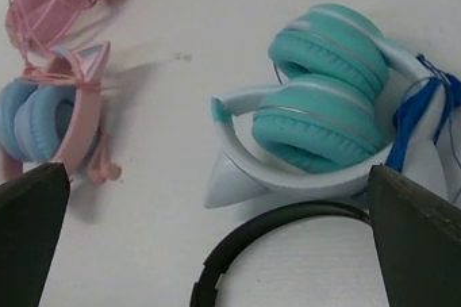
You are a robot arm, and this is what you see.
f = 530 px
Query: How much lateral travel brings the tool tip in line with the headphones at [314, 121], in m?
Result: Right 0.05 m
Query: How much approach distance remains between the fingertips and the headphones at [314, 121], in m?
Result: About 0.13 m
